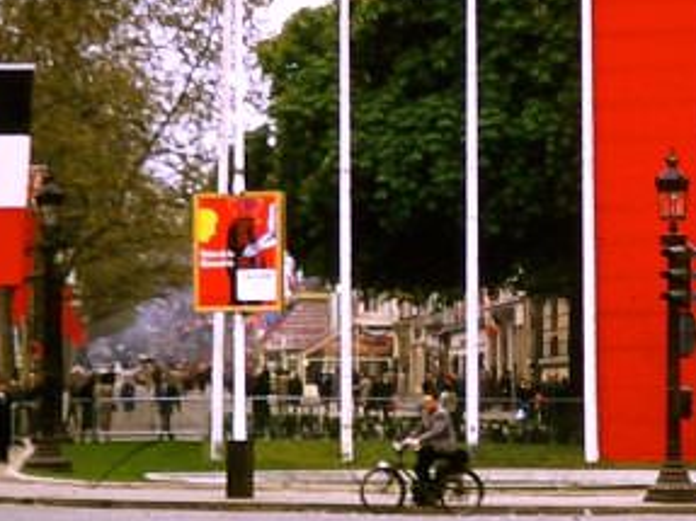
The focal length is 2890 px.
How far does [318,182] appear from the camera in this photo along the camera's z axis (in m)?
60.3

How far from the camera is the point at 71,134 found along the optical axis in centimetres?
6736

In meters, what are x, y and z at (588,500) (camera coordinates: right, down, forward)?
(3.28, 3.28, 39.58)

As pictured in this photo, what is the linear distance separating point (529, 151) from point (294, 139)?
656 centimetres

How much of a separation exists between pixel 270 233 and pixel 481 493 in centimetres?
725

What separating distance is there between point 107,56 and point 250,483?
1202 inches

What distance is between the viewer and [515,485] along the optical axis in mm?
43599

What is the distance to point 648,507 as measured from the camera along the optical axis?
37.7 m

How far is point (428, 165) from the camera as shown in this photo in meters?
58.1

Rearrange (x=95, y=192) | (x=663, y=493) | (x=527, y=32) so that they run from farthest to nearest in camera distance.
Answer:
(x=95, y=192) > (x=527, y=32) > (x=663, y=493)

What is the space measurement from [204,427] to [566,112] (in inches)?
538

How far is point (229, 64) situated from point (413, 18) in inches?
535

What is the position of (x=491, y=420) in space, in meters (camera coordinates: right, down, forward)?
(2.98, 3.33, 60.24)

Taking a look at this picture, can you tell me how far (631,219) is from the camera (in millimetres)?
47590

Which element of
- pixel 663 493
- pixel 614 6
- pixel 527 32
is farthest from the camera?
pixel 527 32

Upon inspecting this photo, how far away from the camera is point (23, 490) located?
44.5 meters

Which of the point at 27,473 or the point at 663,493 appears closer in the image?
the point at 663,493

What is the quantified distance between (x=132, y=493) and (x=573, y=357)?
17983 mm

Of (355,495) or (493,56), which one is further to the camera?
(493,56)

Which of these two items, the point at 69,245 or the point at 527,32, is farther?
the point at 69,245

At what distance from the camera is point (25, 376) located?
80.4 metres

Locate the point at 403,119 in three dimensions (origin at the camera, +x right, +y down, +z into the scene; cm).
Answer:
(113, -285, 5867)

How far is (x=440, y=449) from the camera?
126 feet
